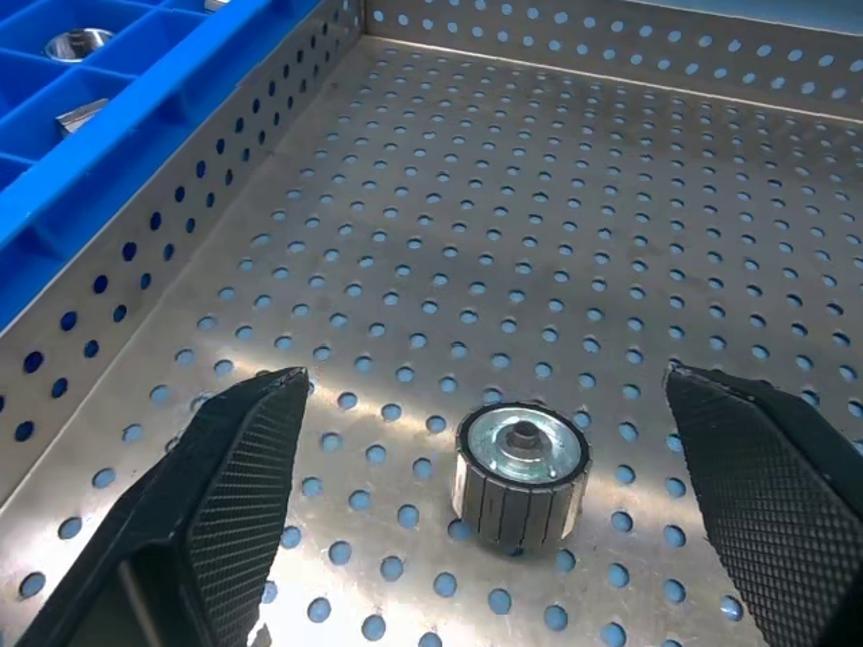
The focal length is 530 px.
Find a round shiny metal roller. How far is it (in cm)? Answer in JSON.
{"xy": [522, 458], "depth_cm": 18.2}
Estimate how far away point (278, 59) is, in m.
0.323
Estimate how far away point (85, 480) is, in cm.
20.4
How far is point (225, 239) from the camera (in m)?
0.285
